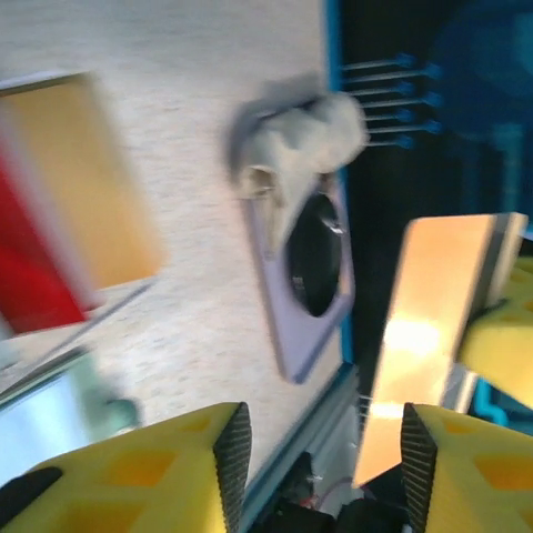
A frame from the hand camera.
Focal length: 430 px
Input: For alignment with the crumpled white cloth near column 299, row 139, what lateral step should the arm take?
A) right 2.7 centimetres
B) left 2.7 centimetres
Output: B) left 2.7 centimetres
Input: how far is the hand from the tan card near column 436, row 322 at the finger tips
A) 7.9 centimetres
B) 3.4 centimetres
C) 5.2 centimetres
D) 12.0 centimetres
Output: C) 5.2 centimetres
Input: What is the depth gap between the gripper fingertips and the crumpled white cloth near column 299, row 139, along the approach direction only?
A) 22.2 centimetres
B) 35.3 centimetres
C) 55.9 centimetres
Output: B) 35.3 centimetres
